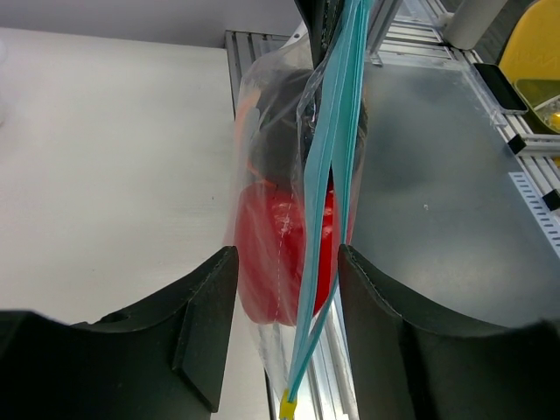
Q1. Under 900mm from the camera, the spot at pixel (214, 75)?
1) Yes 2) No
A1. 1) Yes

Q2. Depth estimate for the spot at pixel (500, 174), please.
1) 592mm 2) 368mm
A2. 1) 592mm

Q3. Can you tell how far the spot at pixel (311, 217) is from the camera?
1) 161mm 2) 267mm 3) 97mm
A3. 1) 161mm

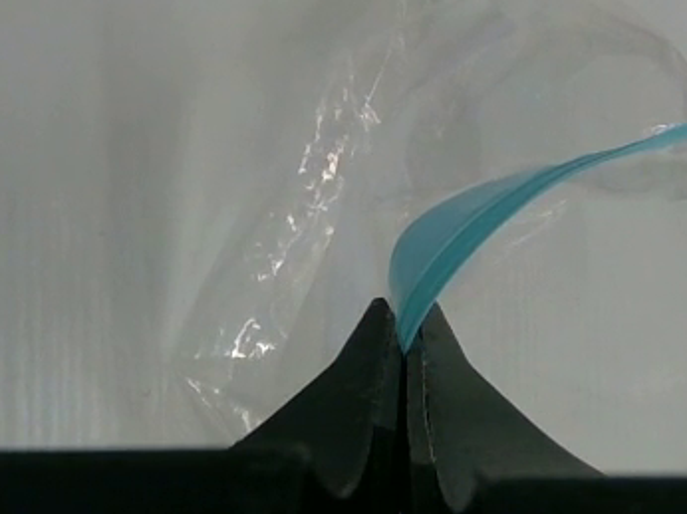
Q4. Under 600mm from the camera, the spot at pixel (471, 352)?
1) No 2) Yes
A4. 2) Yes

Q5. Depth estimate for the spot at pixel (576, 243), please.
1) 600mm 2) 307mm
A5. 2) 307mm

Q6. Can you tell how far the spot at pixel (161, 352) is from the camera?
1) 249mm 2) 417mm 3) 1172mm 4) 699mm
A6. 1) 249mm

